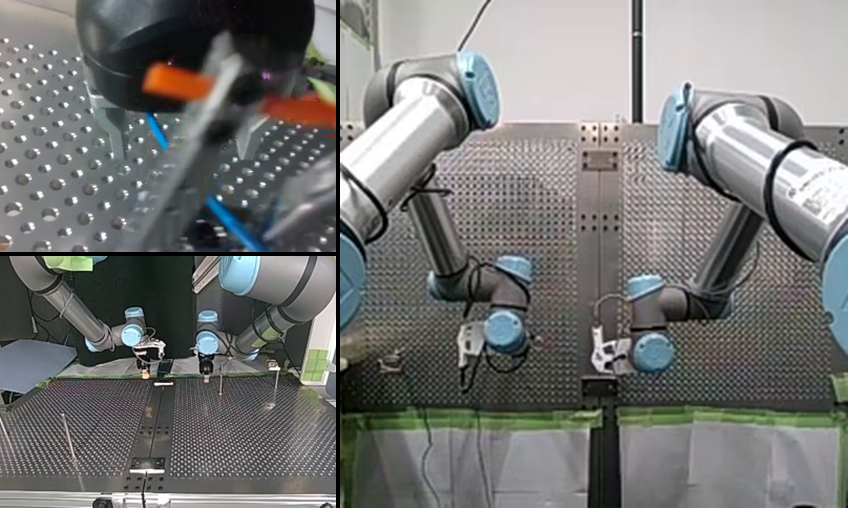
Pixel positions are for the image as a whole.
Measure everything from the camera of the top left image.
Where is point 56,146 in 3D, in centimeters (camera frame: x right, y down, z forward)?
(-7.6, 1.4, 21.5)

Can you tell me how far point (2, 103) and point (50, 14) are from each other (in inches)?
5.14

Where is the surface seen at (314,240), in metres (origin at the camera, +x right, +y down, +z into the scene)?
(0.106, 0.083, 0.233)

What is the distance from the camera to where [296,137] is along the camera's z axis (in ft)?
1.013

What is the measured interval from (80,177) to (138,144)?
0.053 m

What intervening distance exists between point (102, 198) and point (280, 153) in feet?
0.548

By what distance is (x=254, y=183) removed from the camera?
0.826ft

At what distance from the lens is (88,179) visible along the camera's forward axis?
207mm

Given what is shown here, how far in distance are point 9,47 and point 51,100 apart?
6.8cm

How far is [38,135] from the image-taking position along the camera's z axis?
0.710 ft

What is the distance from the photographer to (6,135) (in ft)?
0.684

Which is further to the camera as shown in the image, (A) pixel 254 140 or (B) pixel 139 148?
(B) pixel 139 148

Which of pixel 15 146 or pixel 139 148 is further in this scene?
pixel 139 148

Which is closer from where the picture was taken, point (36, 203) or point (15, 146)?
point (36, 203)

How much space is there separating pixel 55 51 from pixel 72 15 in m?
0.066

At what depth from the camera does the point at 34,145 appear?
0.210 meters

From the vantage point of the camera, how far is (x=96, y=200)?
19.8 centimetres

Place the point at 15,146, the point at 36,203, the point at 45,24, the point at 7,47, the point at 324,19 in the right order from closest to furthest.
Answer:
the point at 36,203 < the point at 15,146 < the point at 7,47 < the point at 45,24 < the point at 324,19

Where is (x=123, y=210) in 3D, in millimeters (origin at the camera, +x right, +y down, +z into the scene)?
(-28, 53, 199)

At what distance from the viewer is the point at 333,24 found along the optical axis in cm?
56.0

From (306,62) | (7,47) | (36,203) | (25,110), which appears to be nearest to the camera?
(36,203)

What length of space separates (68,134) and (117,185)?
52 millimetres

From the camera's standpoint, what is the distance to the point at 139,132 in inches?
9.78
